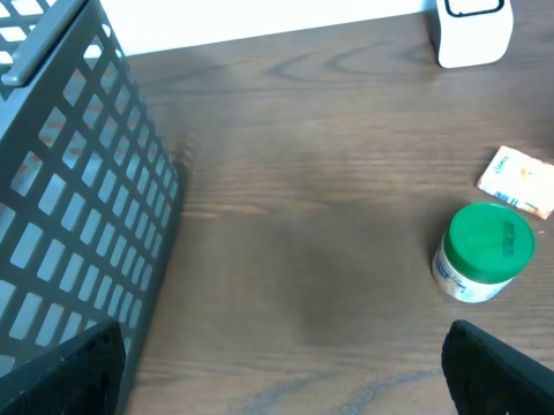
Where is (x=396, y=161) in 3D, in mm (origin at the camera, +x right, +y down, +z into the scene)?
(146, -56, 456)

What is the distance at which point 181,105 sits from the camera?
0.573m

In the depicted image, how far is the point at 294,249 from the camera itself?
0.422 m

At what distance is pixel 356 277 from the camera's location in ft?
1.292

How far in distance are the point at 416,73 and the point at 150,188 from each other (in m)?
0.393

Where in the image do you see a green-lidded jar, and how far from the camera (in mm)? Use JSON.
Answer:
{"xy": [486, 248], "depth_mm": 302}

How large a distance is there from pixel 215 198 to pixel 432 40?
1.289 feet

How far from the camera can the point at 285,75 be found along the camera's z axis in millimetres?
567

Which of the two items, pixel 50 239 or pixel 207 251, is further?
pixel 207 251

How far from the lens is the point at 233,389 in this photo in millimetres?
360

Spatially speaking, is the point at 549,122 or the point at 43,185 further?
the point at 549,122

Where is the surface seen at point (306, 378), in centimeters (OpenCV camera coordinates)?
(2.8, 16.2, 35.3)

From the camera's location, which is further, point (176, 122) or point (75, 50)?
point (176, 122)

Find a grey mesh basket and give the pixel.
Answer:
(47, 196)

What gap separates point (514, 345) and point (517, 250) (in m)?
0.102

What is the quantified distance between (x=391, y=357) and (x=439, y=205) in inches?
6.90

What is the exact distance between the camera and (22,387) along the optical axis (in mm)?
63

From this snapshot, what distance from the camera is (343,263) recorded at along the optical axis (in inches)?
15.89

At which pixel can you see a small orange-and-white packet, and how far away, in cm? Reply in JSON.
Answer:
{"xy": [526, 182], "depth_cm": 38.5}

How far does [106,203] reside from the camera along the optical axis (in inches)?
11.71
